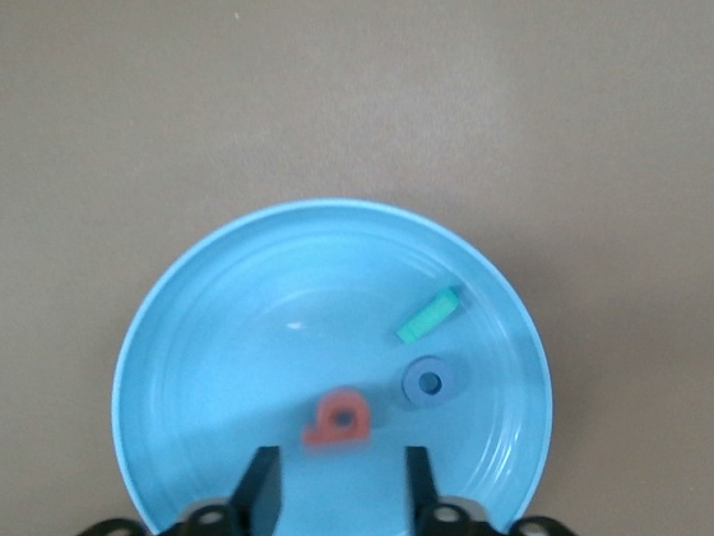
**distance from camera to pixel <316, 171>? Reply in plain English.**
The depth is 23.6cm.

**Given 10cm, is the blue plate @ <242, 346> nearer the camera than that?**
No

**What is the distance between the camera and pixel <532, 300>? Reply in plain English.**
It's 24.1cm away.

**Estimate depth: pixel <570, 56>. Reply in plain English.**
Maybe 23.3cm.

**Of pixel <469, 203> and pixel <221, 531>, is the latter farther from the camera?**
No

